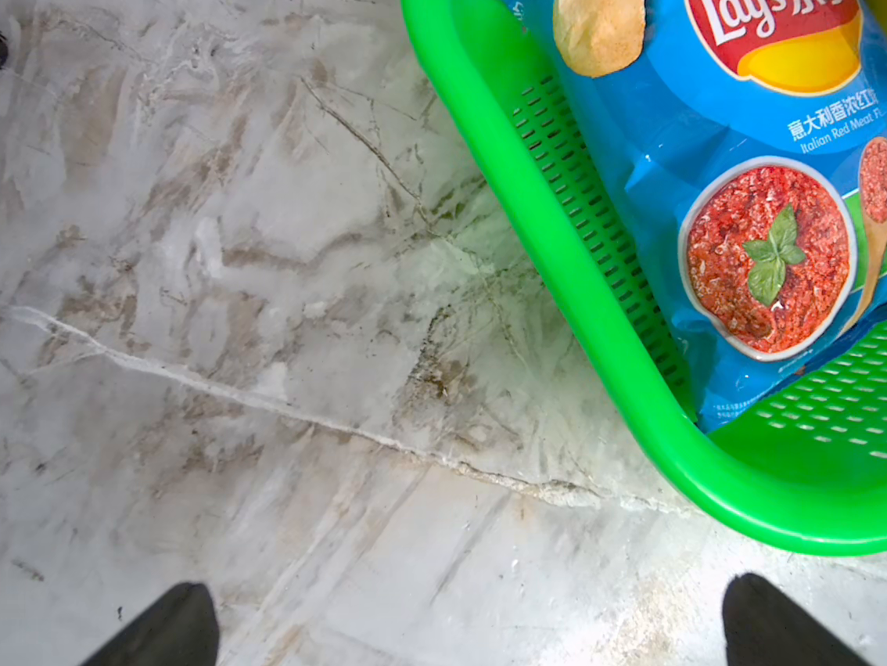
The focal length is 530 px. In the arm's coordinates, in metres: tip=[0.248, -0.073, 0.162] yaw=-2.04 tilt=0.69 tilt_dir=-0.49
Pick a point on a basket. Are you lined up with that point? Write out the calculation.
Basket: at (860, 461)
Going straight down, the gripper lands at: (462, 497)
Gap right in the picture ≈ 0.132 m
Gap up in the picture ≈ 0.019 m
Picture right, in the arm's axes = (cos(yaw), sin(yaw)) = (cos(-2.04), sin(-2.04)) = (-0.452, -0.892)
Picture up, in the arm's axes = (-sin(yaw), cos(yaw)) = (0.892, -0.452)
Move = gap right × picture right + gap up × picture up = 0.132 × (-0.452, -0.892) + 0.019 × (0.892, -0.452) = (-0.043, -0.126) m
New position = tip + move = (0.248, -0.073) + (-0.043, -0.126) = (0.205, -0.199) m
Length of the move = √((-0.043)² + (-0.126)²) = 0.133 m
Lined up (within 0.02 m)? 0.133 ≥ 0.02, so no
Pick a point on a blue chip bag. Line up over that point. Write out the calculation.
Blue chip bag: at (750, 116)
Going straight down, the gripper lands at: (462, 497)
Gap right in the picture ≈ 0.103 m
Gap up in the picture ≈ 0.132 m
Picture right, in the arm's axes = (cos(yaw), sin(yaw)) = (cos(-2.04), sin(-2.04)) = (-0.452, -0.892)
Picture up, in the arm's axes = (-sin(yaw), cos(yaw)) = (0.892, -0.452)
Move = gap right × picture right + gap up × picture up = 0.103 × (-0.452, -0.892) + 0.132 × (0.892, -0.452) = (0.071, -0.152) m
New position = tip + move = (0.248, -0.073) + (0.071, -0.152) = (0.319, -0.225) m
Length of the move = √(0.071² + (-0.152)²) = 0.168 m
Lined up before the move (within 0.02 m)? 0.168 ≥ 0.02, so no
